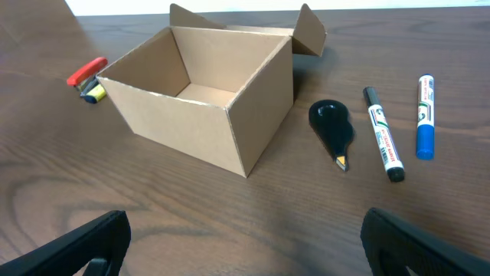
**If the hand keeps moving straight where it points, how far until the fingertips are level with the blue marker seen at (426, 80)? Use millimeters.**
239 mm

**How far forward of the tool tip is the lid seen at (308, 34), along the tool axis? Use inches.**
10.0 in

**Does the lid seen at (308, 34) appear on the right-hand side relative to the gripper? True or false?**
True

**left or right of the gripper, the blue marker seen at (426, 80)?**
Right

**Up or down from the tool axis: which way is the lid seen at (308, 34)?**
Up

